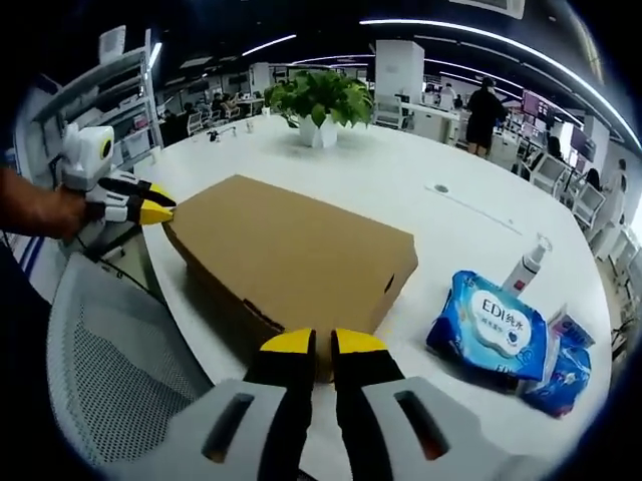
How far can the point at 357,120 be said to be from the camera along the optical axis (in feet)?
2.191

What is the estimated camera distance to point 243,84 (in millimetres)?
5081

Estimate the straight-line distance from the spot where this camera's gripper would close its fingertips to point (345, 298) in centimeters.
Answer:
2.0

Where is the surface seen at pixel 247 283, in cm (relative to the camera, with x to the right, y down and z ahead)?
(-5.8, 3.6, 15.4)

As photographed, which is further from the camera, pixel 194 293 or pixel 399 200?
pixel 399 200

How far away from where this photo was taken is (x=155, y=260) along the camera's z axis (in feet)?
1.019

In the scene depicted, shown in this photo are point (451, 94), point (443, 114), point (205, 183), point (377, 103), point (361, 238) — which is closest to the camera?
point (361, 238)

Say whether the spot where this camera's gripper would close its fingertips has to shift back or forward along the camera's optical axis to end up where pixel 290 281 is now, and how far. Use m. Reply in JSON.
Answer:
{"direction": "forward", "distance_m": 0.026}

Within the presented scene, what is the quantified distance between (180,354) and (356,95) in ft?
2.520

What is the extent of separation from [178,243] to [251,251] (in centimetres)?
11.0

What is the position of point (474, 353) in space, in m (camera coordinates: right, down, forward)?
(0.161, 0.122, 0.152)

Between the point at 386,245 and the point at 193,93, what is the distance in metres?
7.226

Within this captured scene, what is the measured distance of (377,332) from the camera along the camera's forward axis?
220 millimetres

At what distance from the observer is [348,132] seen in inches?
35.63

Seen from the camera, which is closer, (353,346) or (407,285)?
(353,346)

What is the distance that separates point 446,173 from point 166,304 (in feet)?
2.530

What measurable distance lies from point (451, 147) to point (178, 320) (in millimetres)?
1158

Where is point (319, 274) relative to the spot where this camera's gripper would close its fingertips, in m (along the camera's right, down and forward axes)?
(-0.013, -0.027, 0.031)

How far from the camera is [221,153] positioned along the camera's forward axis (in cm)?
77.0

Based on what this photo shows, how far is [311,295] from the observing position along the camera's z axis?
0.469ft

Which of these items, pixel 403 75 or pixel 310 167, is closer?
pixel 310 167

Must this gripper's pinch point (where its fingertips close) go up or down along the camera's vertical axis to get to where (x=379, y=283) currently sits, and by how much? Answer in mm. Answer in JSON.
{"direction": "up", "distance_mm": 21}

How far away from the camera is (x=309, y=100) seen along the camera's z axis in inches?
22.18

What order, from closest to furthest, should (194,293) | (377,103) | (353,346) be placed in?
1. (353,346)
2. (194,293)
3. (377,103)

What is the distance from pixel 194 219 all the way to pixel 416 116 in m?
3.293

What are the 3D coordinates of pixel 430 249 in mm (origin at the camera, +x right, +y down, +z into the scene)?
(182, 20, 319)

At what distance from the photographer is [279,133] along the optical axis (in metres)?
0.941
